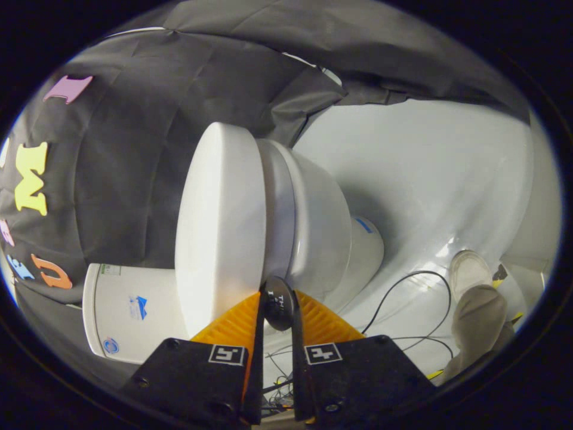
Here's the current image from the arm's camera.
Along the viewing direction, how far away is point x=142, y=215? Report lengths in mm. 747 mm
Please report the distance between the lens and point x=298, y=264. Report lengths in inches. 5.3 in
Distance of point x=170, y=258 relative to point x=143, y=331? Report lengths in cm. 80.0 cm
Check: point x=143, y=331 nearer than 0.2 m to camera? No
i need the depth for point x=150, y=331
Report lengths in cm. 29.3 cm
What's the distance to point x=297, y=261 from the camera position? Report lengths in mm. 135 mm
